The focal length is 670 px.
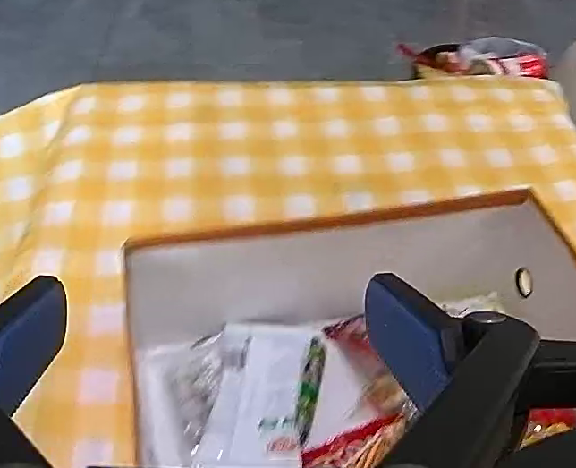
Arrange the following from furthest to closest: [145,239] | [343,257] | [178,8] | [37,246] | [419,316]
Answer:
[178,8]
[37,246]
[343,257]
[145,239]
[419,316]

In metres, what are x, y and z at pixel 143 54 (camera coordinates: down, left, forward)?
(-0.462, 0.372, 1.656)

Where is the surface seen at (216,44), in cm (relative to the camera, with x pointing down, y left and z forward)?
(-50.0, 18.5, 171.0)

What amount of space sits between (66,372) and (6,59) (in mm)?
1392

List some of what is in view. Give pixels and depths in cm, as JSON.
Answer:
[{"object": "snacks", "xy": [283, 398], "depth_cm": 42.6}]

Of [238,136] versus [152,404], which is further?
[238,136]

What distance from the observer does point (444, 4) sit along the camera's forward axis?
1983 mm

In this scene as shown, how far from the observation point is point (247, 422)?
409mm

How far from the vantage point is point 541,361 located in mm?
97

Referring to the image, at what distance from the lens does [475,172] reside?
0.666m

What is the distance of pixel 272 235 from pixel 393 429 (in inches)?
5.82

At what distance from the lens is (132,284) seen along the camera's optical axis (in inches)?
17.12

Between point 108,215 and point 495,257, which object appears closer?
point 495,257

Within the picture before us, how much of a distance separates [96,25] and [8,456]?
6.124 ft

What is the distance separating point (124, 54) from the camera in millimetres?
1651

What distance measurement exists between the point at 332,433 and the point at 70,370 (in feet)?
0.632

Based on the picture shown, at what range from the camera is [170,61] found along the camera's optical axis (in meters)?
1.632

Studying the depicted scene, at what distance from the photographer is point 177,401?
0.454 m
